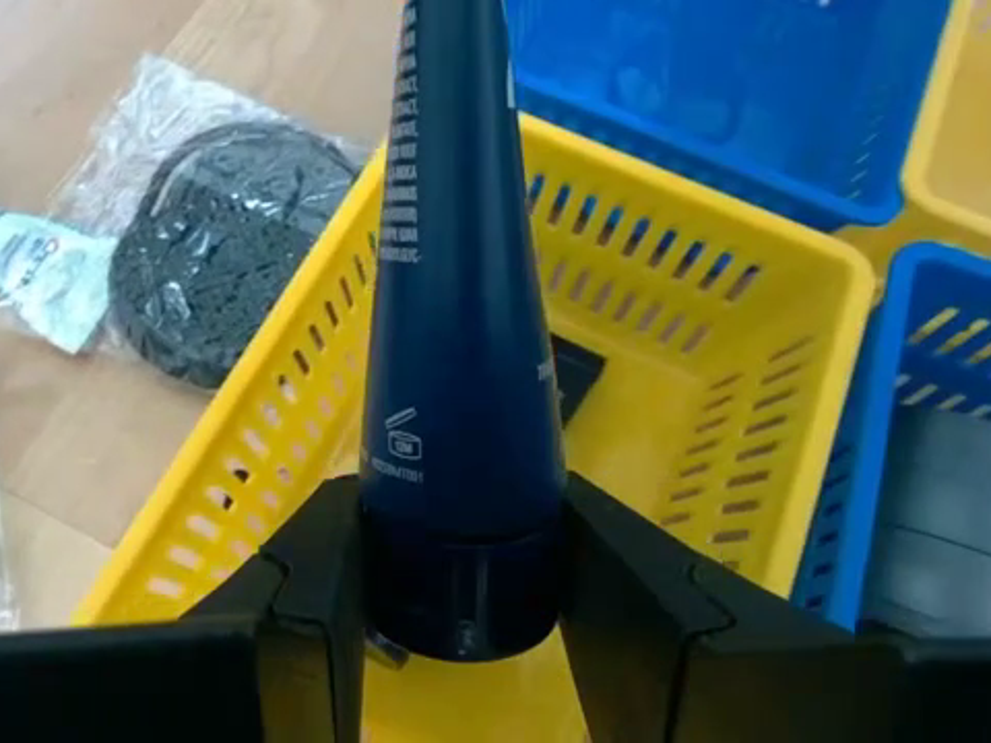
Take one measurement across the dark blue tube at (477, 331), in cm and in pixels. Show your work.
True span ~ 2.1 cm
Opposite edges: (372, 331), (546, 331)
Span in pixels = 546 - 372 = 174 px
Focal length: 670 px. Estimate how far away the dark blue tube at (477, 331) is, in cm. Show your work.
Distance from the camera = focal length * true span / span in pixels = 670 * 2.1 / 174 = 8.1 cm
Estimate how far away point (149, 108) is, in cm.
23.1
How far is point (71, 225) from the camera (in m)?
0.204
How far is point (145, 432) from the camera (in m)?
0.189
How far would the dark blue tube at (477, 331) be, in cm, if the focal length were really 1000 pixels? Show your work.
Distance from the camera = focal length * true span / span in pixels = 1000 * 2.1 / 174 = 12.1 cm
